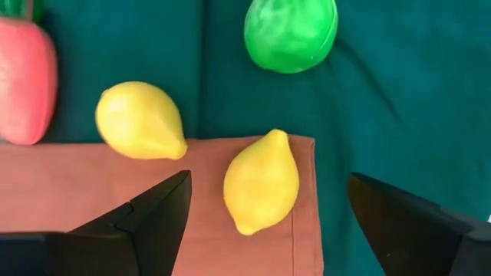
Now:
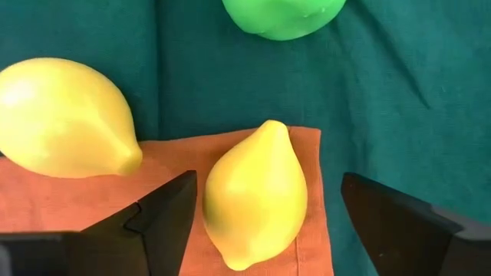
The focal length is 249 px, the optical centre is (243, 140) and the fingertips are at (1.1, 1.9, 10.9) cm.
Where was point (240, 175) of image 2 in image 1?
[250, 168]
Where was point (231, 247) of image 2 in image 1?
[242, 218]
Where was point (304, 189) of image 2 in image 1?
[297, 180]
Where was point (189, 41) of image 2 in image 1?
[222, 71]
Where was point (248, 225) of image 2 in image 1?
[255, 204]
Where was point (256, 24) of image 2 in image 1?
[267, 64]
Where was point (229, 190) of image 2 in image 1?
[242, 177]
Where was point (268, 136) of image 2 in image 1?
[272, 140]
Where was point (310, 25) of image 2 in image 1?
[305, 65]
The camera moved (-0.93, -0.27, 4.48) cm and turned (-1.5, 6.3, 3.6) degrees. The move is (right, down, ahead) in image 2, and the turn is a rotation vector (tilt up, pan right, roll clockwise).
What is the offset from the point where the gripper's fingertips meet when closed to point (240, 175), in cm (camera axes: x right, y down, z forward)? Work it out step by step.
In image 1: (250, 168)
Lens distortion: small
With the camera's turn undone = (250, 168) rotated by (1.5, -6.3, -3.6) degrees = (224, 162)
Disparity in x = 224 - 240 = -16 px
Pixels from centre = 224 - 243 = -19 px
Depth = (focal length * move right - pixels from centre * move ahead) / disparity = (249 * (-0.93) - (-19) * 4.48) / (-16) = (-231.57 - (-85.12)) / (-16) = -146.45 / (-16) = 9.2 cm
Right of the camera = (x - centre x) * depth / focal length = (240 - 243) * 9.2 / 249 = -0.1 cm
Down from the camera = (y - centre y) * depth / focal length = (175 - 140) * 9.2 / 249 = 1.3 cm
From the fingertips = (right, down, depth) - fingertips = (-0.1, 1.3, 9.2) - (1.1, 1.9, 10.9) = (-1.2, -0.6, -1.7) cm
Would the fingertips close on that exact spot? maybe
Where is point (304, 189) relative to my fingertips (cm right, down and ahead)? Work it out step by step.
In image 1: (297, 180)
Lens distortion: small
With the camera's turn undone = (297, 180) rotated by (1.5, -6.3, -3.6) degrees = (271, 170)
Disparity in x = 271 - 304 = -33 px
Pixels from centre = 271 - 243 = 28 px
Depth = (focal length * move right - pixels from centre * move ahead) / disparity = (249 * (-0.93) - 28 * 4.48) / (-33) = (-231.57 - 125.44) / (-33) = -357.01 / (-33) = 10.8 cm
Right of the camera = (x - centre x) * depth / focal length = (304 - 243) * 10.8 / 249 = 2.6 cm
Down from the camera = (y - centre y) * depth / focal length = (189 - 140) * 10.8 / 249 = 2.1 cm
From the fingertips = (right, down, depth) - fingertips = (2.6, 2.1, 10.8) - (1.1, 1.9, 10.9) = (1.5, 0.2, -0.1) cm
Would the fingertips close on that exact spot? yes
